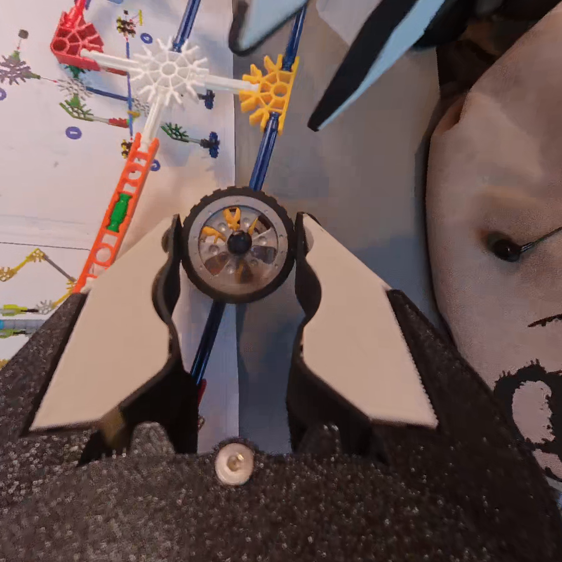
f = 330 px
* **measured depth of the spot at (26,184):** 5.1 inches.
* **measured depth of the dark blue plastic rod at (266,149):** 5.7 inches.
* **measured depth of the white snowflake connector at (169,71):** 5.6 inches.
* **measured depth of the yellow fan-shaped connector at (270,91):** 5.7 inches.
* **measured depth of the silver hub at (237,245):** 4.8 inches.
